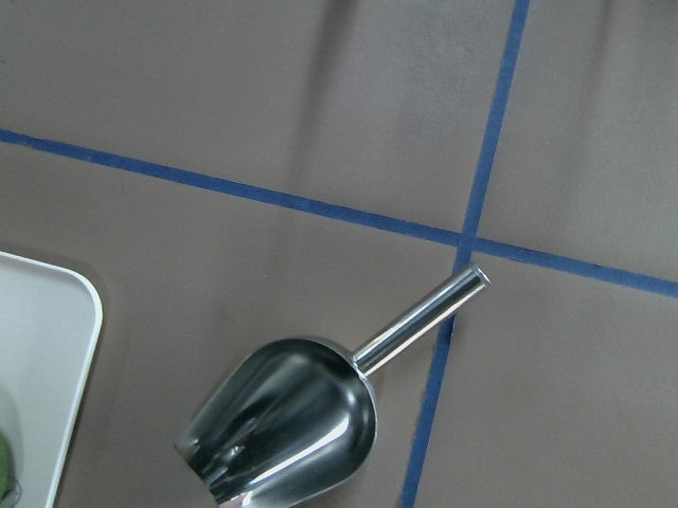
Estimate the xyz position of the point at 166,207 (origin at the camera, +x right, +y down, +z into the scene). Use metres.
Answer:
(-0.129, -0.033, 0.366)

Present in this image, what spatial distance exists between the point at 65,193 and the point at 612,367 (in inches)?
16.33

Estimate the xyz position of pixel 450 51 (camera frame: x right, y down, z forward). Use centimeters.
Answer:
(8.0, -14.7, 35.7)

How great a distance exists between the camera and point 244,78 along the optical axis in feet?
1.210

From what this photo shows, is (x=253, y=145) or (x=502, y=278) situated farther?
(x=253, y=145)

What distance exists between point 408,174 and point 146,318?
0.218 m

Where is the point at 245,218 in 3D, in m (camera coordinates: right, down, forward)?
(-0.070, -0.025, 0.360)

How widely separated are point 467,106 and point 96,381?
0.336 m

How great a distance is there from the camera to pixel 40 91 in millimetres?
382

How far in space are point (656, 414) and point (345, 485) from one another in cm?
21.4

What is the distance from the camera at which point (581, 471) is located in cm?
32.6

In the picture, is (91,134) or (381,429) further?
(91,134)

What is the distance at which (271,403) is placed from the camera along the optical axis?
0.317 meters

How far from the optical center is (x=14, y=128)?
38.2 cm

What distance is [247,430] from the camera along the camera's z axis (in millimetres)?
321

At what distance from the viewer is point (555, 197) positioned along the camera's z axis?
0.342 m

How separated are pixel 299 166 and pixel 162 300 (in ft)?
0.461

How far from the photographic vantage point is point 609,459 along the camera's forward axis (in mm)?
325

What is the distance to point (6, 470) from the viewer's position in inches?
13.81

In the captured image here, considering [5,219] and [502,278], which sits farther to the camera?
[5,219]

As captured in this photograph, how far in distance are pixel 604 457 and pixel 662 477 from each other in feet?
0.128
